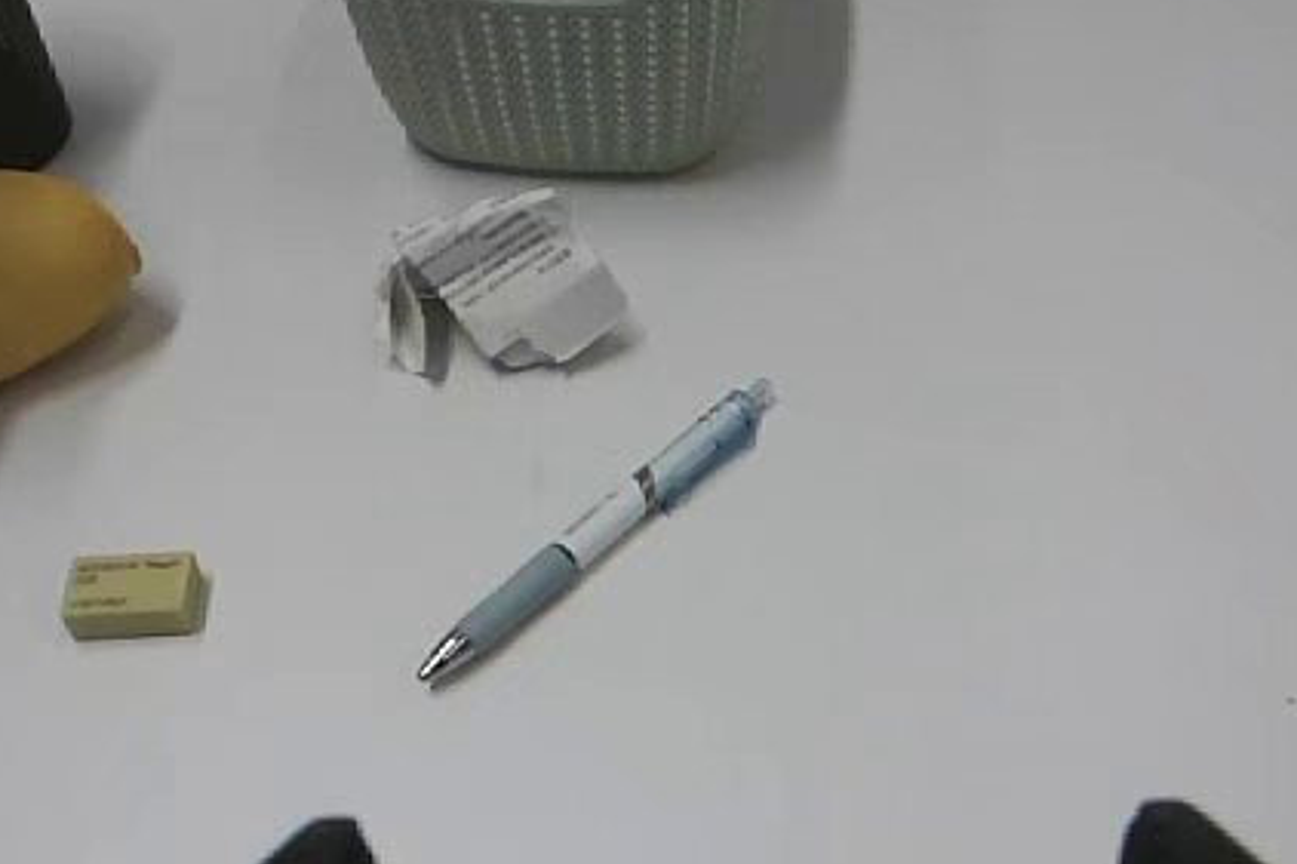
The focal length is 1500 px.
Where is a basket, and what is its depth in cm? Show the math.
Pixel: (530, 50)
Edges: (364, 52), (760, 52)
Size in the image = 760 − 364 = 396 px
Actual size ≈ 13.1 cm
Distance = focal length × actual size ÷ size in the image = 1500 × 13.1 ÷ 396 = 49.6 cm
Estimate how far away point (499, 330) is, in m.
0.464
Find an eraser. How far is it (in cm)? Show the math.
Pixel: (121, 591)
Edges: (131, 557), (135, 634)
Size in the image = √((135 − 131)² + (634 − 557)²) = 77 px
Actual size ≈ 2.1 cm
Distance = focal length × actual size ÷ size in the image = 1500 × 2.1 ÷ 77 = 40.9 cm
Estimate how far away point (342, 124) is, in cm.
55.0
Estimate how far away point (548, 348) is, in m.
0.468
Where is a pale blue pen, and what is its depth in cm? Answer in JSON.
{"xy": [720, 435], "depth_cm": 44.8}
